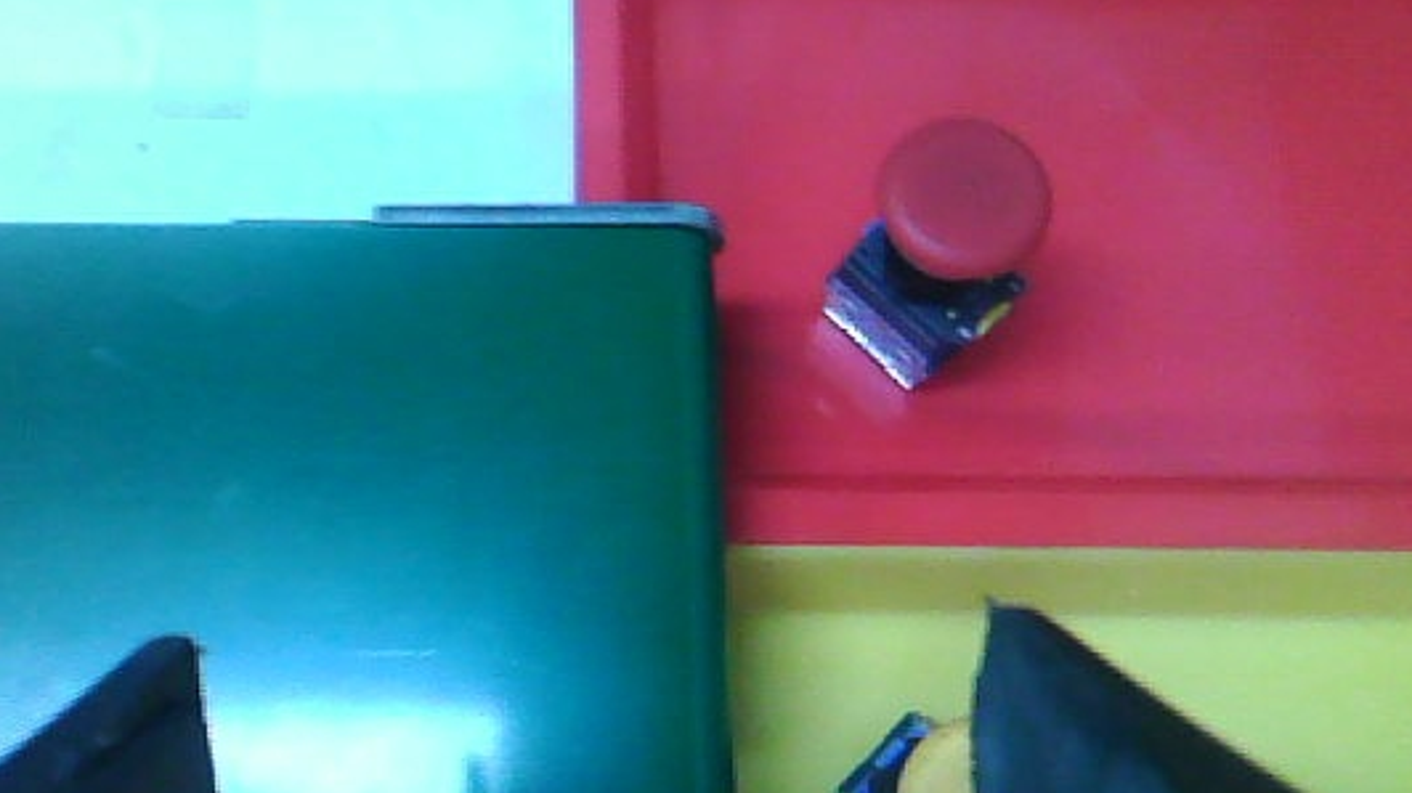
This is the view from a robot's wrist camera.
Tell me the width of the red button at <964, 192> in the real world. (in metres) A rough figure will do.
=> 0.04
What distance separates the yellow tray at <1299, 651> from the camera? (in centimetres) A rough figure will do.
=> 34
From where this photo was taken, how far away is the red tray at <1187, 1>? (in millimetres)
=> 393
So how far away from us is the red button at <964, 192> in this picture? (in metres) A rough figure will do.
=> 0.29
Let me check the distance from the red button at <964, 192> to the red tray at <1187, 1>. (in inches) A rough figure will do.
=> 6
